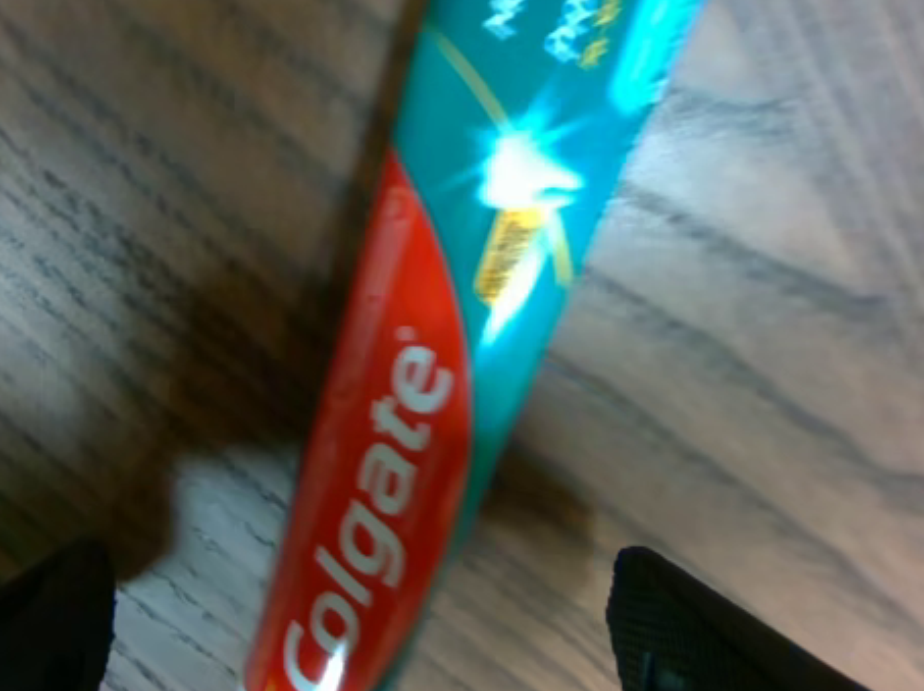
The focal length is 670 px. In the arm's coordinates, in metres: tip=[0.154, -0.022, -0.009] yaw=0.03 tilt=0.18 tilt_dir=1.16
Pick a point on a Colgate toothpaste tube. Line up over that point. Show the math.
Colgate toothpaste tube: at (549, 39)
Where the gripper would land: (361, 571)
Offset right in the picture: about 0.018 m
Offset up in the picture: about 0.069 m
Picture right, in the arm's axes = (cos(yaw), sin(yaw)) = (cos(0.03), sin(0.03)) = (1.000, 0.030)
Picture up, in the arm's axes = (-sin(yaw), cos(yaw)) = (-0.030, 1.000)
Move = offset right * picture right + offset up * picture up = 0.018 * (1.000, 0.030) + 0.069 * (-0.030, 1.000) = (0.016, 0.070) m
Goal = tip + move = (0.154, -0.022) + (0.016, 0.070) = (0.170, 0.048) m
Length of the move = sqrt(0.016^2 + 0.070^2) = 0.072 m
Lined up to begin with (within 0.02 m)? 0.072 >= 0.02, so no
